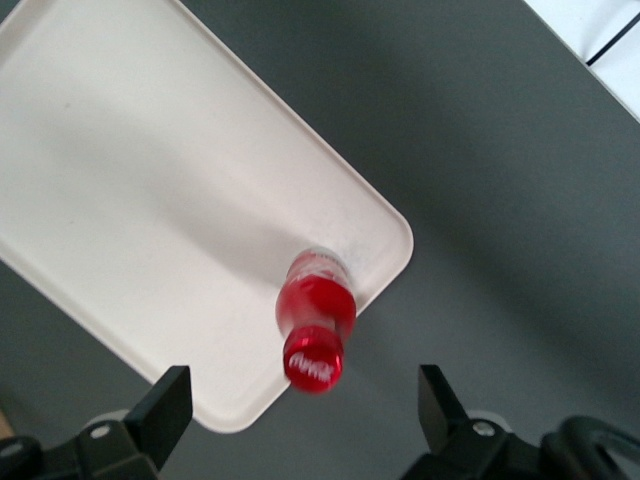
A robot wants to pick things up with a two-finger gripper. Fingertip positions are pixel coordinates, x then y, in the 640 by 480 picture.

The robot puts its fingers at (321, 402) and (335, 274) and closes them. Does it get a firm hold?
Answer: Yes

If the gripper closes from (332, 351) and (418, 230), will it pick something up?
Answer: No

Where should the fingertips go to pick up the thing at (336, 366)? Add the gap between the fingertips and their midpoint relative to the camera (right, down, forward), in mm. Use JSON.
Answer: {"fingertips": [[245, 334], [379, 336]], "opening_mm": 71, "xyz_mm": [-6, 50, 204]}

